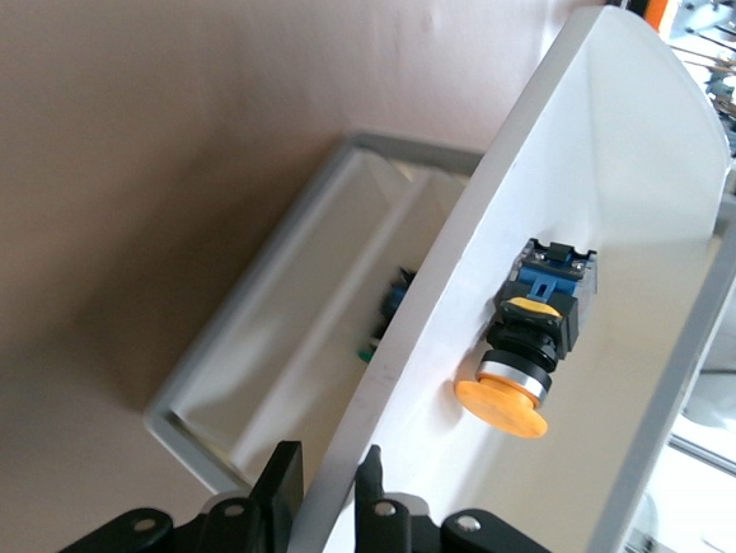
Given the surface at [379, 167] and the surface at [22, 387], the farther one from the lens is the surface at [379, 167].
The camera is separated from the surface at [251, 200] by 363 mm.
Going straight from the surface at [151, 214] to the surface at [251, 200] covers 79 mm.
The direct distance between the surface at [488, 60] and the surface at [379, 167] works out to 264 mm.
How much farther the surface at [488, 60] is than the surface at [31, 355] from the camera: 304 mm.
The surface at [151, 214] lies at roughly 302 mm from the camera.
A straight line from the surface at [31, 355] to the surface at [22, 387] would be 20 mm long.
